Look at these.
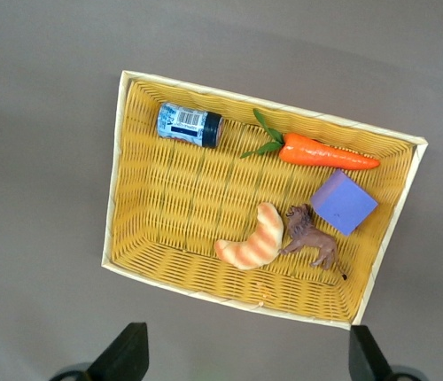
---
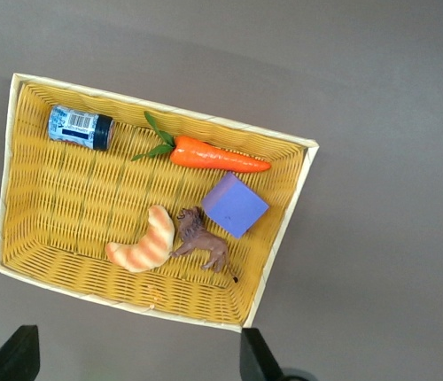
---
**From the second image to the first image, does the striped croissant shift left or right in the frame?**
right

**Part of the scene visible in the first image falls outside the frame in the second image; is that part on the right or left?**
left

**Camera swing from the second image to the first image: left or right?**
left

